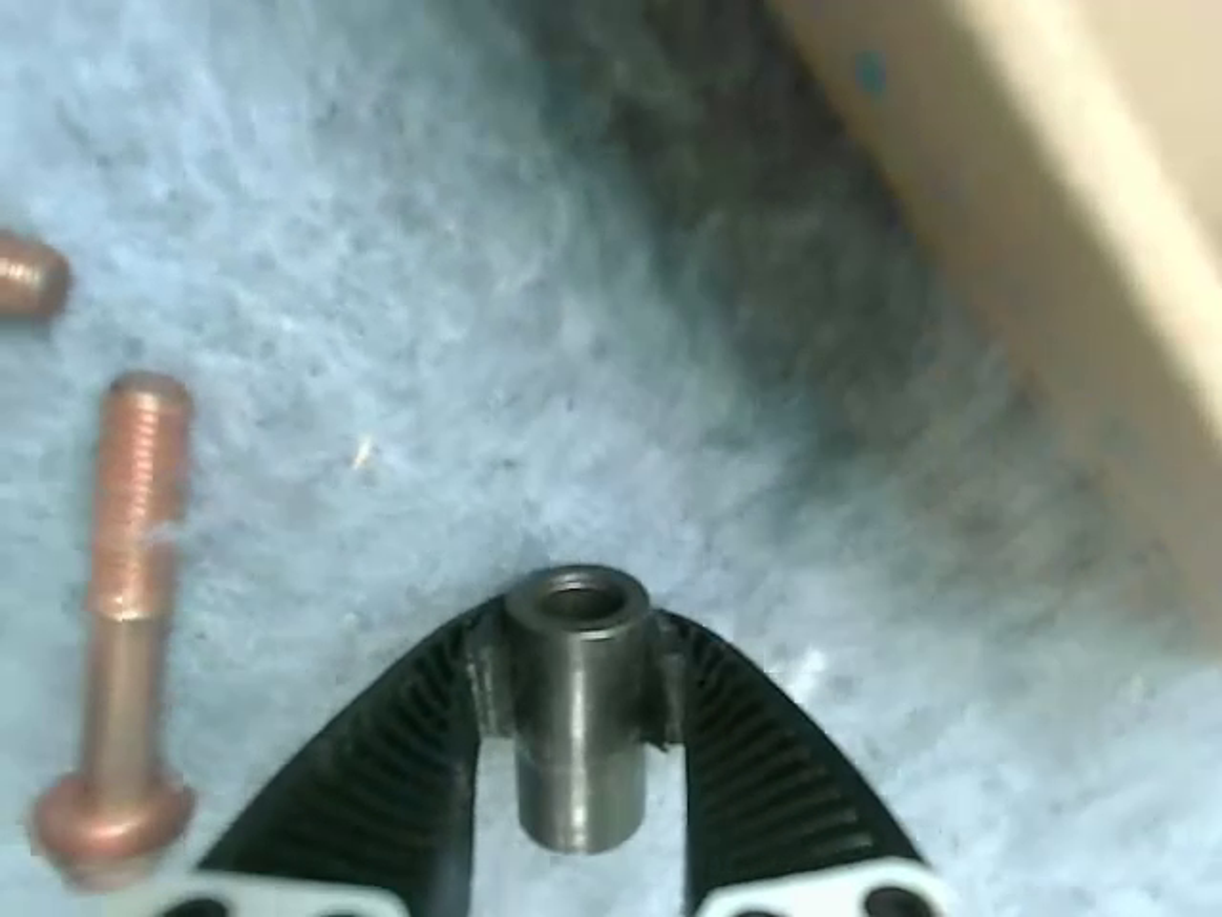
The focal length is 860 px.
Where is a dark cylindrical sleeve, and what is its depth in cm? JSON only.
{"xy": [579, 744], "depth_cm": 10.4}
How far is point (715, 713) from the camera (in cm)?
10.0
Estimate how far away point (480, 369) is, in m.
0.104
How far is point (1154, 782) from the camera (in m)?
0.130
